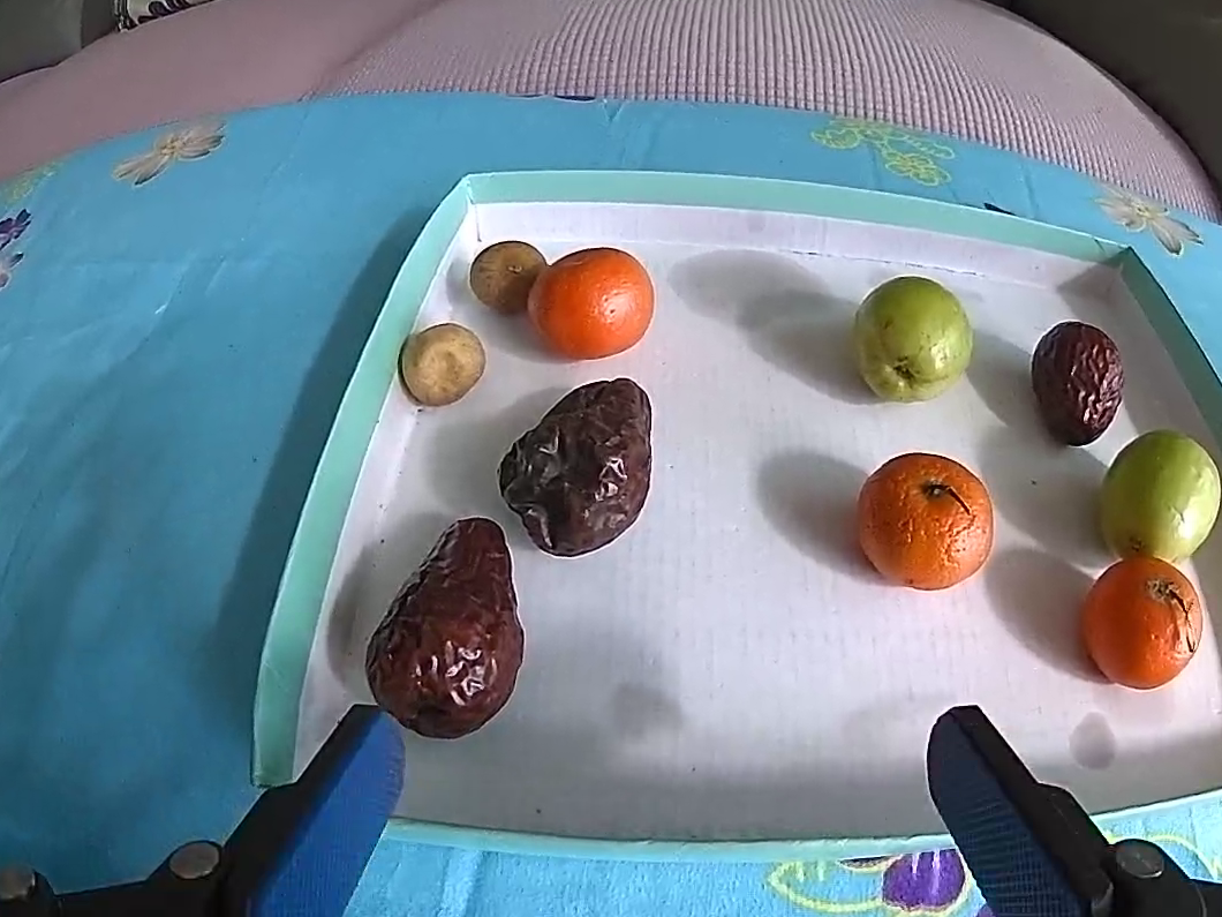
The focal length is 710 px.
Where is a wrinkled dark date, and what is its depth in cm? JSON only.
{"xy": [443, 661], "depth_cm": 13.4}
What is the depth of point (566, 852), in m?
0.131
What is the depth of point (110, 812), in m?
0.133
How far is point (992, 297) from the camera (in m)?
0.259
